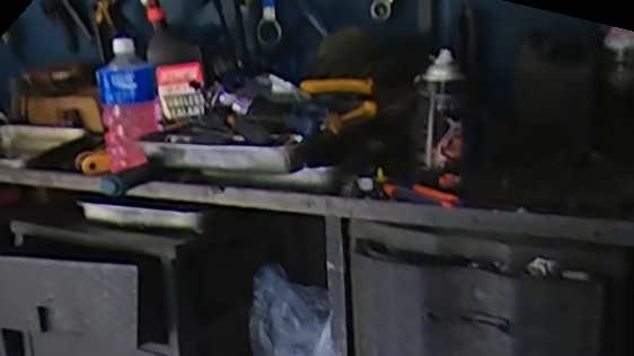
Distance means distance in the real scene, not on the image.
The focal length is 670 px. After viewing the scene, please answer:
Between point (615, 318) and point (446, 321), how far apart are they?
0.192 meters

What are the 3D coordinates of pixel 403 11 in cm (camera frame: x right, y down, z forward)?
(16.3, -31.5, 127.4)

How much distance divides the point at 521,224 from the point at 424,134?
0.190 m

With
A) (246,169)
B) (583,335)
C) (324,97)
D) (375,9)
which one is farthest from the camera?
(375,9)

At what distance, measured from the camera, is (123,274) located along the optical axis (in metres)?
1.013

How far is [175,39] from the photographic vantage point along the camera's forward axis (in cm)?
116.0

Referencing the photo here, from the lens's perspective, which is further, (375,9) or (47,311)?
(375,9)

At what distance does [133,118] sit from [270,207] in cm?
28.8

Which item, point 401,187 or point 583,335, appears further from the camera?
point 401,187

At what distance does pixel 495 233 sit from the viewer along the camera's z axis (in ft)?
2.583

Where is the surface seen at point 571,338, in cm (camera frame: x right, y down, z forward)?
(29.3, 18.5, 77.3)

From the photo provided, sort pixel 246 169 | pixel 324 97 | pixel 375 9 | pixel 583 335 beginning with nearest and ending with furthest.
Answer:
pixel 583 335, pixel 246 169, pixel 324 97, pixel 375 9

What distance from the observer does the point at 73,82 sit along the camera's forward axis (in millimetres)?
1467

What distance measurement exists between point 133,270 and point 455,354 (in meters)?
0.485

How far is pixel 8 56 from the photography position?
5.221 feet

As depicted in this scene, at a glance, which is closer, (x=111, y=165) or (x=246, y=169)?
(x=246, y=169)

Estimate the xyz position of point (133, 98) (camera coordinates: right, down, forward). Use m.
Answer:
(-0.274, -0.119, 1.006)

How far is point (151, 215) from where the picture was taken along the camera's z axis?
1087 mm

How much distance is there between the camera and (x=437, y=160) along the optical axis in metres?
0.906

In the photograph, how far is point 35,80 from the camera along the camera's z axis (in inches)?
56.70

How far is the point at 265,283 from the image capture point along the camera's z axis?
125.9 centimetres

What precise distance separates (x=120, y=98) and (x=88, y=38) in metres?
0.554

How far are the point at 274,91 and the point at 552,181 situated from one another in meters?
0.460
